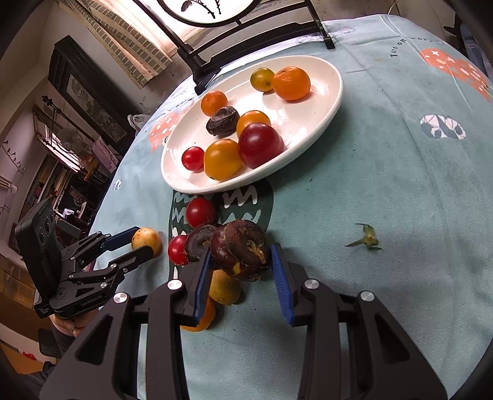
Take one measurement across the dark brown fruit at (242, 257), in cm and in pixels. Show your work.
Physical size ≈ 3.8 cm
Edge pixels: (231, 222), (250, 280)
Apparent size = √((250 - 231)² + (280 - 222)²) = 61 px
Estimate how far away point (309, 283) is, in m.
0.075
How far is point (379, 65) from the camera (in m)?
0.154
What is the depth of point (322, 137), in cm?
16.3
